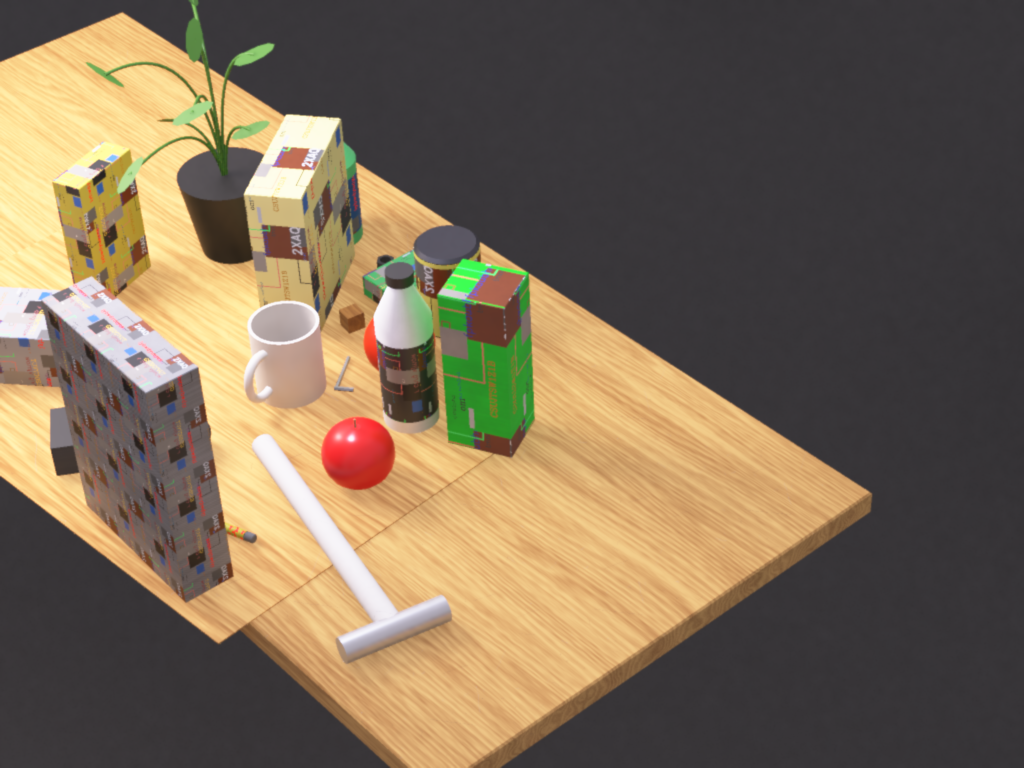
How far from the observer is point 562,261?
4.00m

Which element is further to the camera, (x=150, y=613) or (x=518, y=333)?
(x=150, y=613)

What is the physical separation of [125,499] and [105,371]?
0.556 feet

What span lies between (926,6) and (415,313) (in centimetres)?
289.2

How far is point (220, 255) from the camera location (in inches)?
97.04

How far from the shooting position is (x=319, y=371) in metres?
2.25

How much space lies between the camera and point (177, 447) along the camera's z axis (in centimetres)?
192.0

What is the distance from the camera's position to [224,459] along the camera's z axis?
219.4 cm

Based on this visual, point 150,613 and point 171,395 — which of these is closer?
point 171,395

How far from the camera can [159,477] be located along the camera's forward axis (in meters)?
1.93

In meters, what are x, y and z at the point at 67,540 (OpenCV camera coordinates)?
(-0.733, 0.258, 3.435)

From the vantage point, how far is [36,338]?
225.9 cm

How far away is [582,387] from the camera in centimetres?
226.8

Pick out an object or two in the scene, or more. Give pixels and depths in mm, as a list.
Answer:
- block [352,318]: 2349 mm

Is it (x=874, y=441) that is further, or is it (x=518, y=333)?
(x=874, y=441)

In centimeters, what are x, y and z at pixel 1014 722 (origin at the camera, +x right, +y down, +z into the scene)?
(73.7, 49.6, 305.2)

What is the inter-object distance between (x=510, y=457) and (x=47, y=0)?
3086 mm

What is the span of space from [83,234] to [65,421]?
26.1cm
